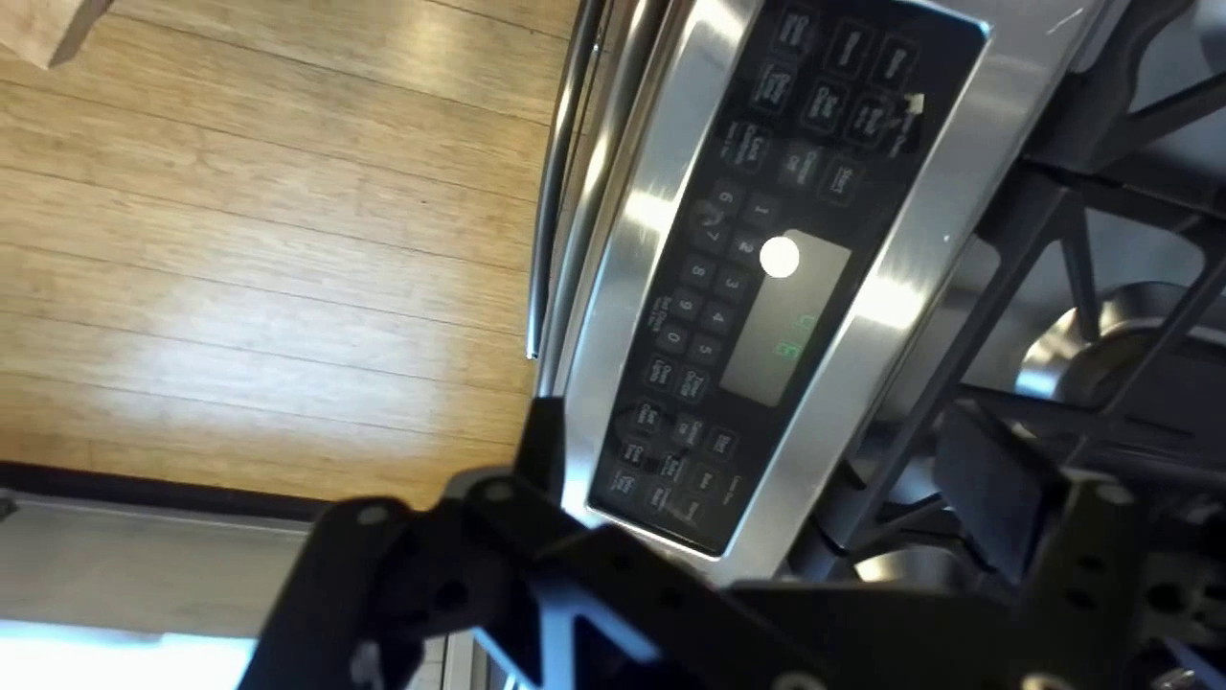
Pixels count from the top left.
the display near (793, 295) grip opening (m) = 0.03
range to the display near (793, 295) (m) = 0.33
